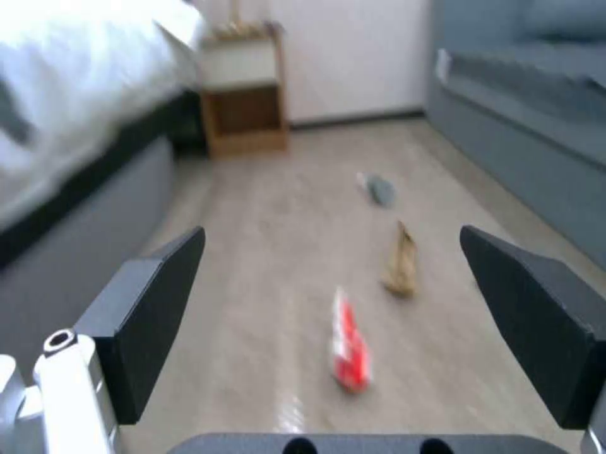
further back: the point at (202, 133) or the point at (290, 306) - The point at (202, 133).
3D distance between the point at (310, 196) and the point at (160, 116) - 62 centimeters.
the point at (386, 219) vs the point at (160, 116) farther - The point at (160, 116).
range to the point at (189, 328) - 69 centimeters.
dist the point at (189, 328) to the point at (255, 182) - 71 centimeters.
